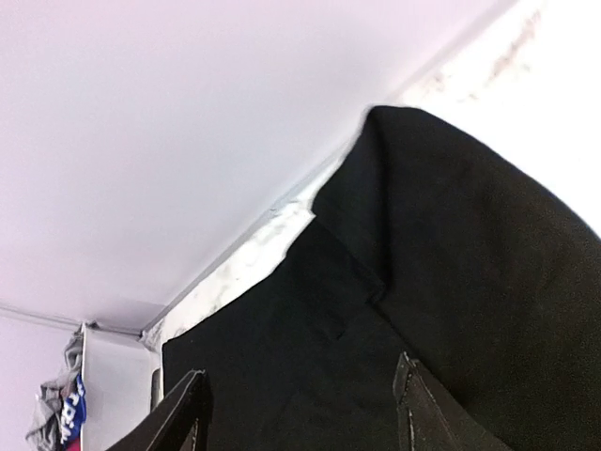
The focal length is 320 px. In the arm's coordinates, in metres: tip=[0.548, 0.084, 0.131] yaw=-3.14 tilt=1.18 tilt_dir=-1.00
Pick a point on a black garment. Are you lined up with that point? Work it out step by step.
Black garment: at (435, 254)
Going straight down, the gripper lands at: (460, 363)
Error right in the image ≈ -0.009 m
Error up in the image ≈ 0.072 m
Image right, in the arm's axes = (cos(yaw), sin(yaw)) = (cos(-3.14), sin(-3.14)) = (-1.000, -0.002)
Image up, in the arm's axes = (-sin(yaw), cos(yaw)) = (0.002, -1.000)
Move = error right * image right + error up * image up = -0.009 * (-1.000, -0.002) + 0.072 * (0.002, -1.000) = (0.009, -0.072) m
New position = tip + move = (0.548, 0.084) + (0.009, -0.072) = (0.557, 0.012) m
Distance to move = sqrt(0.009^2 + (-0.072)^2) = 0.073 m
Lined up (within 0.02 m)? 0.073 >= 0.02, so no
